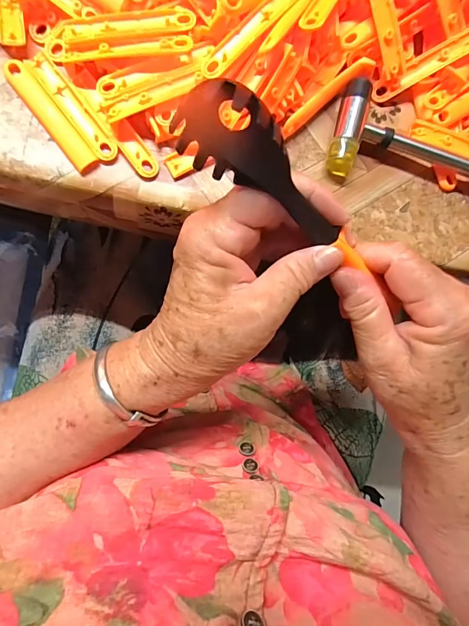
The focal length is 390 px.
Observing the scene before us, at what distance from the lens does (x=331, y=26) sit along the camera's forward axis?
0.248 m

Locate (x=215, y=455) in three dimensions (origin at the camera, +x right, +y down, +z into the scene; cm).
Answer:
(-1.4, 10.0, 27.4)

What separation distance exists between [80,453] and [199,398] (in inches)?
6.02

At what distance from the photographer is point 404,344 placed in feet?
0.696

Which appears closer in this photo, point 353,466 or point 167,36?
point 167,36

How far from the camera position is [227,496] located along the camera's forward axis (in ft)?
0.643

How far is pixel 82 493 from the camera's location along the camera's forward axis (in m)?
0.187

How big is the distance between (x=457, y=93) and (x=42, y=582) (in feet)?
1.227

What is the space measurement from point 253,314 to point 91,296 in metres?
0.250

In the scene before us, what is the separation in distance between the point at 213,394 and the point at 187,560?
177 millimetres

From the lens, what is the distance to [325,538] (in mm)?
197

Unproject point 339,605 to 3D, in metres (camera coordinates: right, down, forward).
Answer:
(0.051, 0.141, 0.188)

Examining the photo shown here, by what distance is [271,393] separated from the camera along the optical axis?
41.6 centimetres

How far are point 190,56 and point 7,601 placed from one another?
0.297m

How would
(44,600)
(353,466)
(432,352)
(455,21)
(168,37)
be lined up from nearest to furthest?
1. (44,600)
2. (432,352)
3. (168,37)
4. (455,21)
5. (353,466)

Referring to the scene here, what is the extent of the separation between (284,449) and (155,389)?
0.139 metres

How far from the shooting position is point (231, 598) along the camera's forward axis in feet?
0.611

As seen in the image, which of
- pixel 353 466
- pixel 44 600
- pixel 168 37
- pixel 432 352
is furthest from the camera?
pixel 353 466

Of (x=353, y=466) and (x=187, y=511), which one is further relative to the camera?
(x=353, y=466)

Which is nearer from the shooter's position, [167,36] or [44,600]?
[44,600]

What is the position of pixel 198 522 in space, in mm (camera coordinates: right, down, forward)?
(-17, 101, 188)

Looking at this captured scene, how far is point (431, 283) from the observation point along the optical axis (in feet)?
0.653

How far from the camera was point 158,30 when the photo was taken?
0.757 feet
